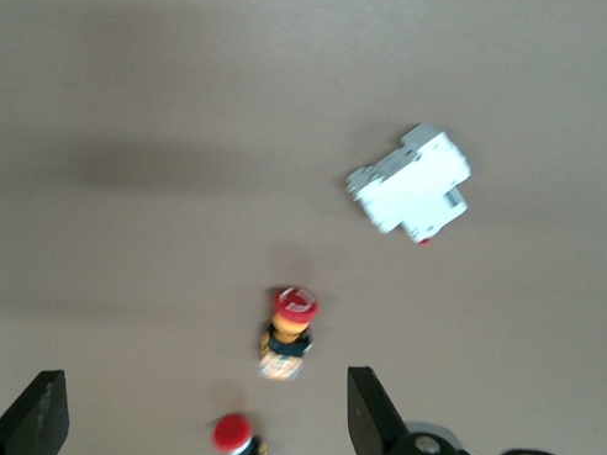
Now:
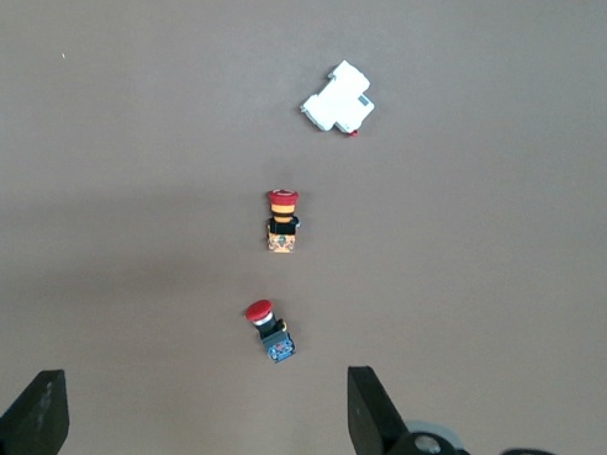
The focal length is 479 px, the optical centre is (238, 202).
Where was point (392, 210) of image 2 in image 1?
[441, 332]
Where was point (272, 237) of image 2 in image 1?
[269, 355]
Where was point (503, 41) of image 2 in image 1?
out of view
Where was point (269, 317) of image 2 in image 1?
[244, 447]
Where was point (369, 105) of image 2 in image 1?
[458, 207]
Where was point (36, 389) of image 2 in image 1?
on the gripper
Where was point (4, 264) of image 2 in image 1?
out of view
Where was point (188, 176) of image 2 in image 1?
[157, 251]
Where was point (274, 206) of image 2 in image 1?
[280, 318]
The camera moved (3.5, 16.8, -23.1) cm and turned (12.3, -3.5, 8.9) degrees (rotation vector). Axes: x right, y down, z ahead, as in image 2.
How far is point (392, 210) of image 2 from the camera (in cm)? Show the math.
In image 1: (441, 332)
Lens distortion: small
Corrected for the turn = (441, 332) rotated by (-12.3, 3.5, -8.9) degrees = (523, 416)
Parallax in y = 416 − 210 = 206 px
Pixels from centre = 416 − 202 = 214 px
Depth = (focal length × move down − pixels from centre × move ahead) ÷ parallax = (479 × 16.8 − 214 × (-23.1)) ÷ 206 = (8047.2 − (-4943.4)) ÷ 206 = 12990.6 ÷ 206 = 63.1 cm
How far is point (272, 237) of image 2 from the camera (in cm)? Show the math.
In image 1: (269, 355)
Lens distortion: small
Corrected for the turn = (269, 355) rotated by (-12.3, 3.5, -8.9) degrees = (338, 470)
Parallax in y = 470 − 237 = 233 px
Pixels from centre = 470 − 202 = 268 px
Depth = (focal length × move down − pixels from centre × move ahead) ÷ parallax = (479 × 16.8 − 268 × (-23.1)) ÷ 233 = (8047.2 − (-6190.8)) ÷ 233 = 14238 ÷ 233 = 61.1 cm
